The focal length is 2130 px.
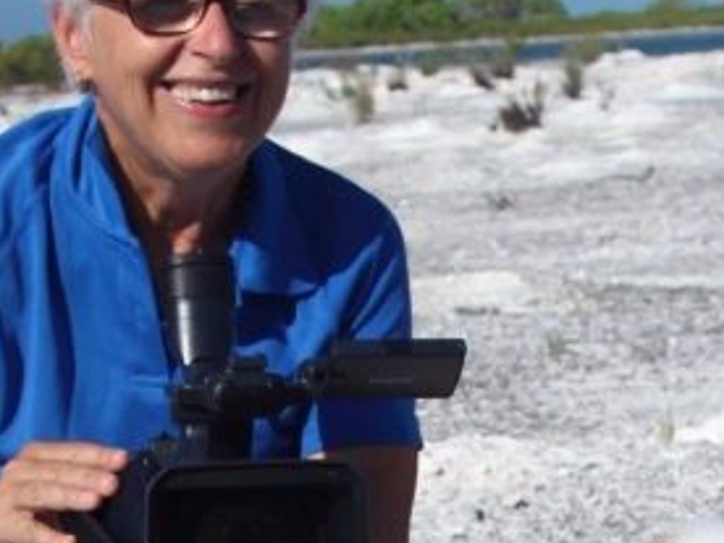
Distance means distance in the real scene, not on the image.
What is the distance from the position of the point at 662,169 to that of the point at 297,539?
9.95 metres

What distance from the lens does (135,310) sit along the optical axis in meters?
2.38

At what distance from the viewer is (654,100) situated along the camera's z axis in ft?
55.3

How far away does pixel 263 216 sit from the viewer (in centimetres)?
247

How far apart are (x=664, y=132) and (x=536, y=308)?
6.79 meters

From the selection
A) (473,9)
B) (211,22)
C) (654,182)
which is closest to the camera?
(211,22)

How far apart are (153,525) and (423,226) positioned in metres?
8.18

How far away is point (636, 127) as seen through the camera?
14.2 meters

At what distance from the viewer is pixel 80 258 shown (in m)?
2.38

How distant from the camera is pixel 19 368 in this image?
93.0 inches

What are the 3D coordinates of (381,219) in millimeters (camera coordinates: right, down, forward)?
(24, -63, 2559)

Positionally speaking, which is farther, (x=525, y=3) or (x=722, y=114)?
(x=525, y=3)

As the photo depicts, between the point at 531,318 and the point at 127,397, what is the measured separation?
4823mm

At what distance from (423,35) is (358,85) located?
26.0m

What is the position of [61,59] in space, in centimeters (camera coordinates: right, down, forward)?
(-35, -25, 252)

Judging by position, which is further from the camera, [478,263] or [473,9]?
[473,9]

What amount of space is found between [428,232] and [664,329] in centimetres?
316

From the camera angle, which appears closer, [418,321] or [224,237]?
[224,237]

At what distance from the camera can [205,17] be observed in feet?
7.66

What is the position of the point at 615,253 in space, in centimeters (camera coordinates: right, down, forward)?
(103, -7, 866)

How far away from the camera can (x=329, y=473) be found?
196 centimetres

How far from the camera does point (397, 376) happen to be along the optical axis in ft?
6.60

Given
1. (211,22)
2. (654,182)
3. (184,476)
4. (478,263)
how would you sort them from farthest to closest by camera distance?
(654,182) > (478,263) > (211,22) > (184,476)
